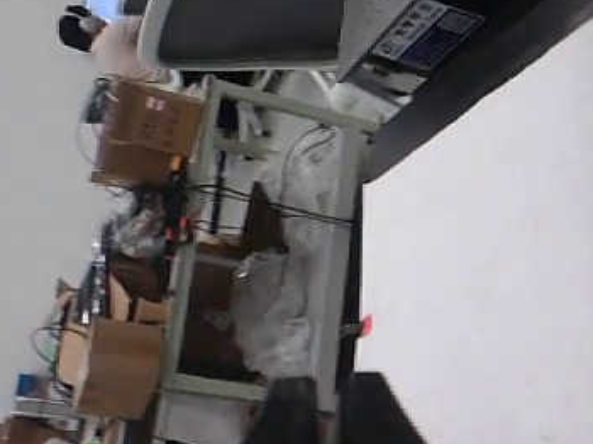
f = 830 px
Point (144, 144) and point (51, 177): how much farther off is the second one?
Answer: About 1.43 m.
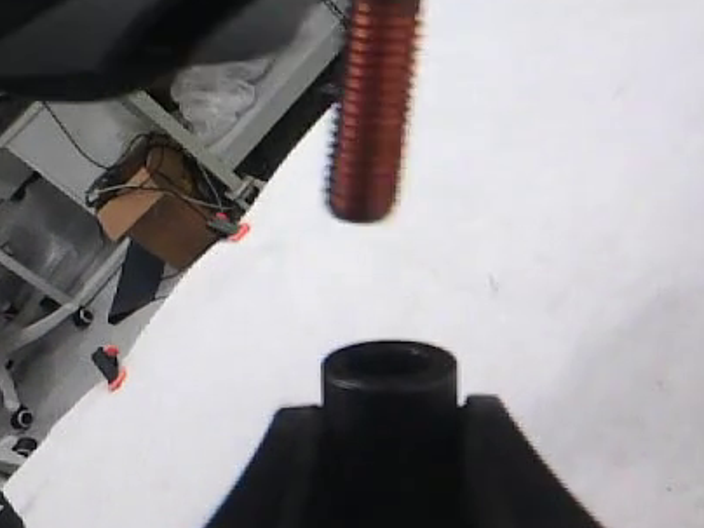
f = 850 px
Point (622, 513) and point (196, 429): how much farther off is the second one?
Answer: About 0.23 m.
